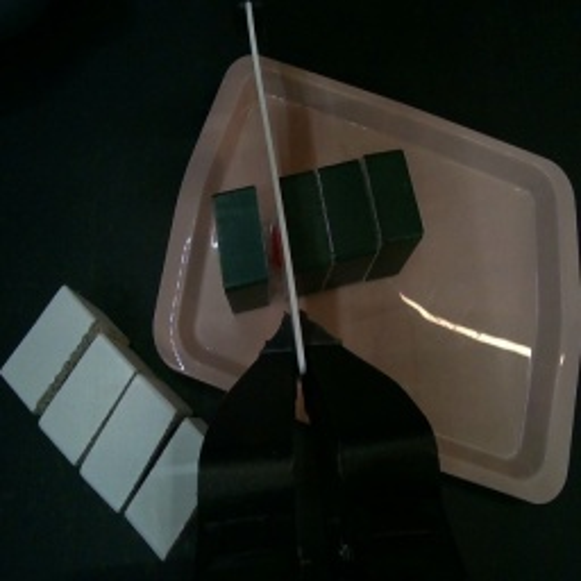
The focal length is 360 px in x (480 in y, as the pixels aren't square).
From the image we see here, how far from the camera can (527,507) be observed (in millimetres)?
183

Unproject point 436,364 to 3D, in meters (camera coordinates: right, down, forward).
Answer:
(0.079, 0.029, 0.192)

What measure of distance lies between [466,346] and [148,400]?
16.3 centimetres

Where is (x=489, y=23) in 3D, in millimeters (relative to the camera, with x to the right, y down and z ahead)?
(132, -134, 234)

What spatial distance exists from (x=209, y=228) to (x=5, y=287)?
0.111 m

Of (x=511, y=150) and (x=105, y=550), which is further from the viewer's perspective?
(x=511, y=150)

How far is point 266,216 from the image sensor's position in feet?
0.653

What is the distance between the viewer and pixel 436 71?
22.6cm

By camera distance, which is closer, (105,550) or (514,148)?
(105,550)

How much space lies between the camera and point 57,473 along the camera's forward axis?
0.174 metres

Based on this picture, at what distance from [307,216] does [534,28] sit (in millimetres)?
201

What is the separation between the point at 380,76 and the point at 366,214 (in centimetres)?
9.7

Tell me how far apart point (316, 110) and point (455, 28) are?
0.107 metres

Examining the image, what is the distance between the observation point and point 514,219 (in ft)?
0.682

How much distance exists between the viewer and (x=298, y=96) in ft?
0.690

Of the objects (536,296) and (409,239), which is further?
(536,296)

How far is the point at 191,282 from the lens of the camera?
188 millimetres

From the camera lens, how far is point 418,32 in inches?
9.06

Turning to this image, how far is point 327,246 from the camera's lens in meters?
0.162

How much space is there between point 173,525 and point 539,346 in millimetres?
197

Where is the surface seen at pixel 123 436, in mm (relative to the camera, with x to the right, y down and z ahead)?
(-69, 45, 146)
